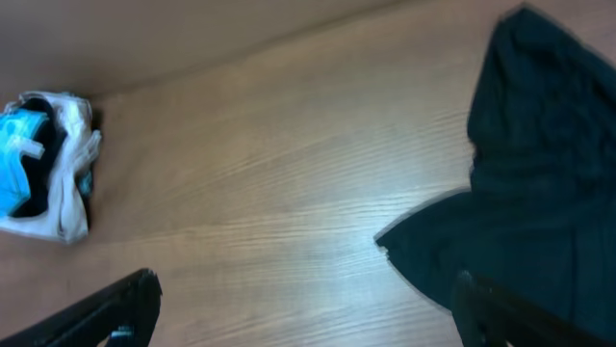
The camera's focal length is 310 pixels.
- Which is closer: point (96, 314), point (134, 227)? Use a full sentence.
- In the depth comparison of point (96, 314) and point (134, 227), the closer one is point (96, 314).
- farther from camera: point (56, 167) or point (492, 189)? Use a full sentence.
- Comparing how far point (56, 167) and point (492, 189) are from the camera, the farther is point (56, 167).
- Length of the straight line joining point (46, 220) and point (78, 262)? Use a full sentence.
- The segment joining point (46, 220) and point (78, 262) has a length of 11.3 cm.
